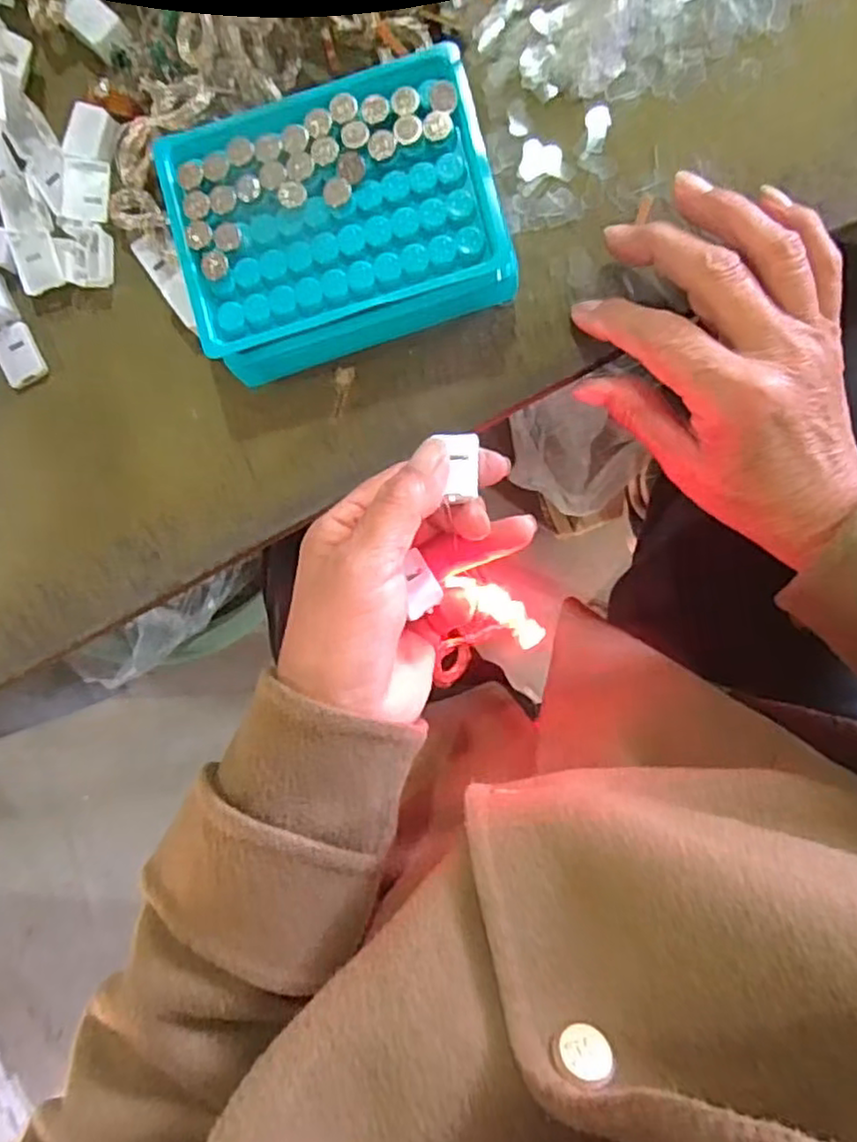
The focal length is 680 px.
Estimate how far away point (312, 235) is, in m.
0.275
